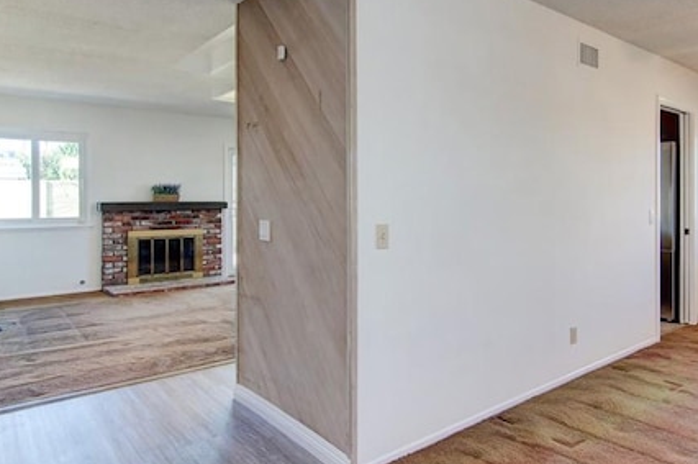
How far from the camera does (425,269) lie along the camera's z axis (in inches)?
104

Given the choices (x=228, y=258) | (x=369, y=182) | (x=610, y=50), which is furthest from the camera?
(x=228, y=258)

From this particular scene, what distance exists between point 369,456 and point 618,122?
307 cm

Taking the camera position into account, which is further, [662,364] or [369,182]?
[662,364]

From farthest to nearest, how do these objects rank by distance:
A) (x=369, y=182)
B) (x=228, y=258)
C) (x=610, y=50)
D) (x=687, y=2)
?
1. (x=228, y=258)
2. (x=610, y=50)
3. (x=687, y=2)
4. (x=369, y=182)

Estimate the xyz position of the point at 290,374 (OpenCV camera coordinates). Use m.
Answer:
(-0.30, 0.78, 2.89)

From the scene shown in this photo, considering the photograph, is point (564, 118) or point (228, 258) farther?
point (228, 258)

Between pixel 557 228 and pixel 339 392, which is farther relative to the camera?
pixel 557 228

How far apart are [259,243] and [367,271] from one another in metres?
0.97

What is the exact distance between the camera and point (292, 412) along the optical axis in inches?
114

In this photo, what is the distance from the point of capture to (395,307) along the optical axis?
254 centimetres

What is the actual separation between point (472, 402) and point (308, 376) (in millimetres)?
943

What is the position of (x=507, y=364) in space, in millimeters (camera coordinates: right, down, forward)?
(967, 807, 3063)

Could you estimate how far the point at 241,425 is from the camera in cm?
306

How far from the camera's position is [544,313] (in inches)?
129

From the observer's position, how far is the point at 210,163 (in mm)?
8287

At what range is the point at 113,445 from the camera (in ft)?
9.47

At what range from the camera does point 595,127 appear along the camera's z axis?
3592 mm

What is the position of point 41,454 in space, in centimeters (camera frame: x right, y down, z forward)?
(-151, 111, 281)

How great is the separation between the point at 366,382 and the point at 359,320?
303mm

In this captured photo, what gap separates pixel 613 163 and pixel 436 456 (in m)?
2.59

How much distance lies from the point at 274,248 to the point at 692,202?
4184 millimetres

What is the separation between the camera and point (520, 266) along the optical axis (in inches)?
122
